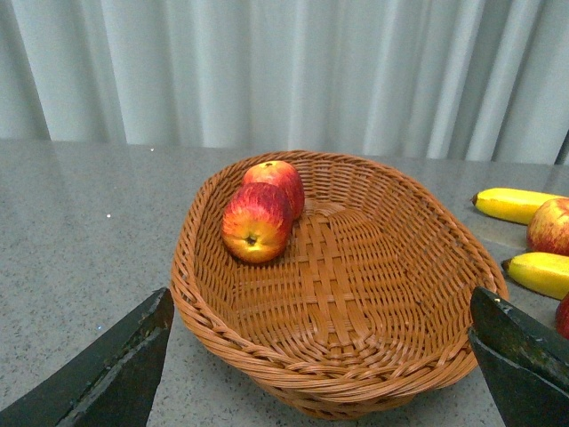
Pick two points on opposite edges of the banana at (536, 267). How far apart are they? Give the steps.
Physical size ≈ 3.7 cm
Edge pixels: (532, 290), (539, 251)
Size in pixels = √((539 - 532)² + (290 - 251)²) = 40 px
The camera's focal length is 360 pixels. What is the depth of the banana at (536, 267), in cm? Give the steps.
Distance = focal length · physical size / size in pixels = 360 · 3.7 / 40 = 33.3 cm
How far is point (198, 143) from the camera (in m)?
0.696
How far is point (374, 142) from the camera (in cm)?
65.6
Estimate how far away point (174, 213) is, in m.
0.440
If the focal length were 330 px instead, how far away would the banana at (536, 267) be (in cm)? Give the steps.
Distance = focal length · physical size / size in pixels = 330 · 3.7 / 40 = 30.5 cm
